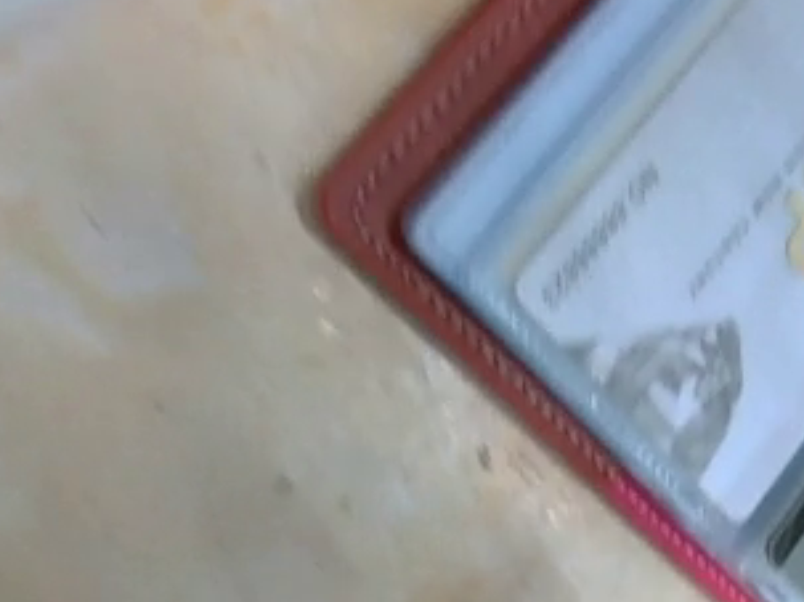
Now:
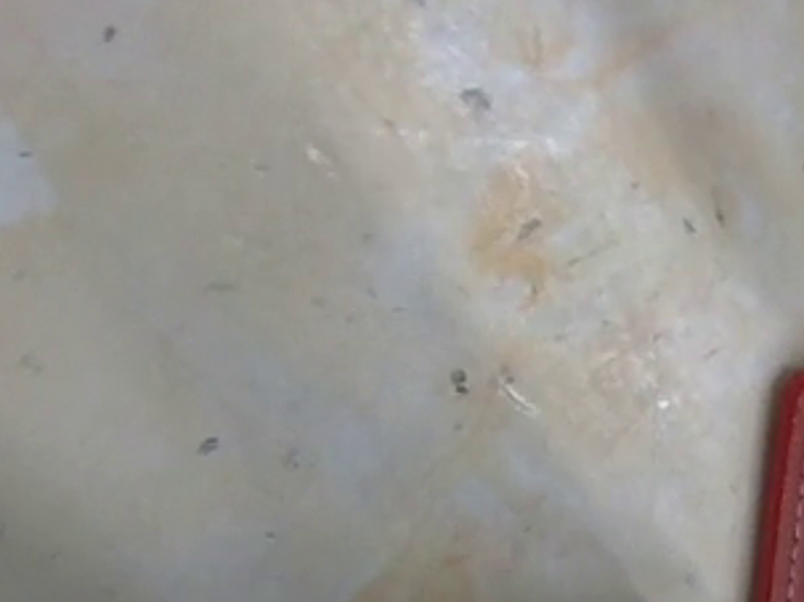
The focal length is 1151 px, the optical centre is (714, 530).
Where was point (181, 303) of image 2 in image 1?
[278, 371]
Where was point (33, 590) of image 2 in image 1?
[126, 588]
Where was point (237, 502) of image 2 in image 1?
[296, 535]
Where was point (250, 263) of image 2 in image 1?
[335, 346]
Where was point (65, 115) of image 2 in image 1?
[215, 219]
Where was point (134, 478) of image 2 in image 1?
[220, 506]
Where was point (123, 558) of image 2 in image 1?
[201, 570]
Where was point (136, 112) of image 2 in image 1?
[268, 222]
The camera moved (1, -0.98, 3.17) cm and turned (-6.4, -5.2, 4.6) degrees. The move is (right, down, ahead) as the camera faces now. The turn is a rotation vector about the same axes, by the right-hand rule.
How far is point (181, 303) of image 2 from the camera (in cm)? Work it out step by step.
In image 1: (278, 371)
Lens distortion: small
Without the rotation = (278, 371) rotated by (6.4, 5.2, -4.6) degrees = (370, 276)
Shift in x = 370 - 181 = 189 px
Pixels from centre = 370 - 714 = -344 px
Depth = (focal length * move right - pixels from centre * move ahead) / shift = (1151 * 1 - (-344) * 3.17) / 189 = (1151 - (-1090.48)) / 189 = 2241.48 / 189 = 11.9 cm
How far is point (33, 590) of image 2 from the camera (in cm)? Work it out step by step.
In image 1: (126, 588)
Lens distortion: small
Without the rotation = (126, 588) rotated by (6.4, 5.2, -4.6) degrees = (254, 501)
Shift in x = 254 - 33 = 221 px
Pixels from centre = 254 - 714 = -460 px
Depth = (focal length * move right - pixels from centre * move ahead) / shift = (1151 * 1 - (-460) * 3.17) / 221 = (1151 - (-1458.2)) / 221 = 2609.2 / 221 = 11.8 cm
